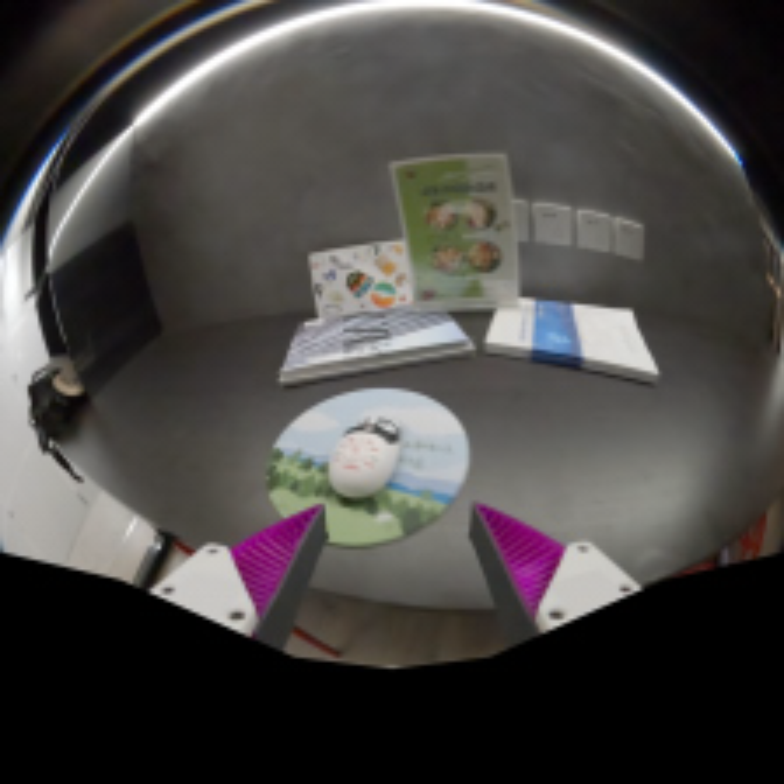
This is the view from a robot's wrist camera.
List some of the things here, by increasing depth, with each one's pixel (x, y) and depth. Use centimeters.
white computer mouse: [362, 463]; 26.8 cm
round mouse pad: [432, 470]; 29.0 cm
white book: [607, 341]; 42.0 cm
white wall socket: [593, 229]; 48.1 cm
green booklet: [456, 218]; 48.7 cm
white wall socket: [551, 222]; 50.2 cm
white book: [379, 341]; 51.1 cm
white patterned card: [365, 278]; 62.5 cm

